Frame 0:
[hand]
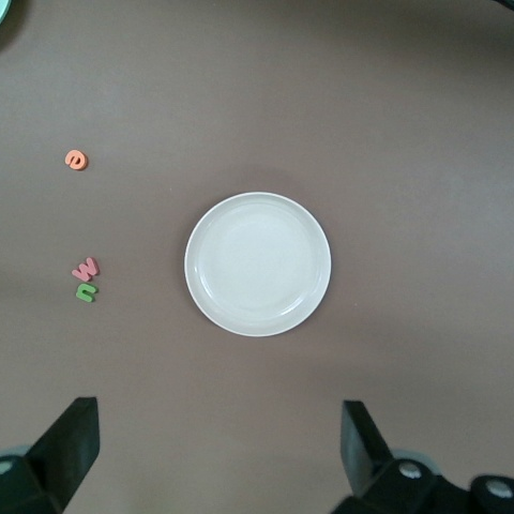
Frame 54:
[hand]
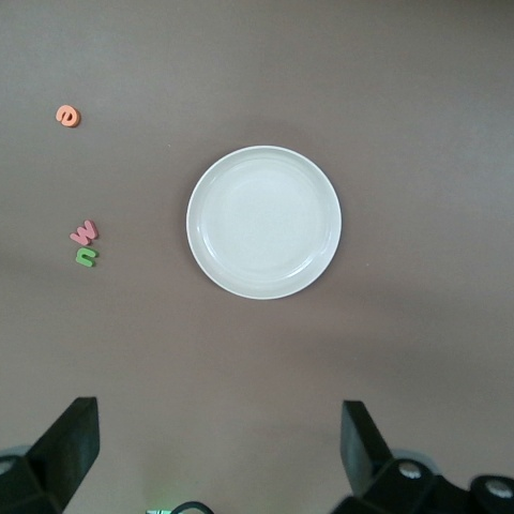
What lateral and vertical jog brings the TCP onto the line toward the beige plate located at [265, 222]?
0.033 m right, then 0.063 m up
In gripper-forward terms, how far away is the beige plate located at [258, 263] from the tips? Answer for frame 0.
0.421 m
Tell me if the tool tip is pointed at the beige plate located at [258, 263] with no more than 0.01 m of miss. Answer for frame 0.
No
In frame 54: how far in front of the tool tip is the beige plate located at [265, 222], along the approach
0.397 m
